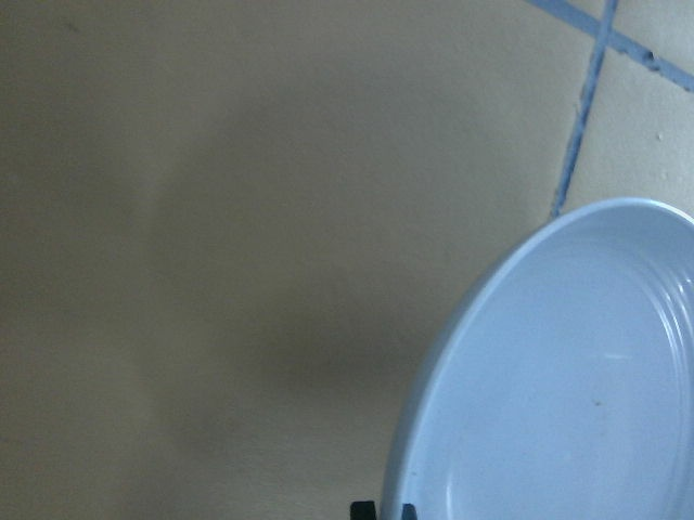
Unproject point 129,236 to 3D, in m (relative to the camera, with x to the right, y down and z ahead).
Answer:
(-0.078, -0.009, 0.180)

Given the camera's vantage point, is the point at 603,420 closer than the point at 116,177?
No

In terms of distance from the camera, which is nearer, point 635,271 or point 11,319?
point 11,319

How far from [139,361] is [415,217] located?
0.135 meters

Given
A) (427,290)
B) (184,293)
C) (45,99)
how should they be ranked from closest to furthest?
(45,99), (184,293), (427,290)

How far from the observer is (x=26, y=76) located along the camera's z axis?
156 millimetres

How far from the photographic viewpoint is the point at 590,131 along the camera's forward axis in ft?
0.950

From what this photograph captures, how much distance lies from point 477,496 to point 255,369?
0.329ft

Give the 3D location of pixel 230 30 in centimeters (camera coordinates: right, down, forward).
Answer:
(-4.3, -8.5, 18.3)

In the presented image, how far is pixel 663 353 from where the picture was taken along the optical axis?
0.735 ft

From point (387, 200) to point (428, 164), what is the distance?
2.8 centimetres

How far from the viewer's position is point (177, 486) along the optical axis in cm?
20.6

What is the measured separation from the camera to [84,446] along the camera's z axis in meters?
0.185

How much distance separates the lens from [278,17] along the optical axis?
19.1 centimetres

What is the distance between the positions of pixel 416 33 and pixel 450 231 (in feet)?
0.305

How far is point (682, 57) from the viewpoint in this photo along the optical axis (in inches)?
12.59

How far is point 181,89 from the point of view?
179mm

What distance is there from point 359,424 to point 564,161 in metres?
0.182

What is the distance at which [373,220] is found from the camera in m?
0.229

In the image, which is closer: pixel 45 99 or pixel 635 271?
pixel 45 99

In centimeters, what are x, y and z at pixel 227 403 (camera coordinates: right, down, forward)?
(-5.0, 5.9, 21.0)

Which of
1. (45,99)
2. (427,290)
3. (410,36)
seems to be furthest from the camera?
(427,290)

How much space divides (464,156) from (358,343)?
10.5 centimetres
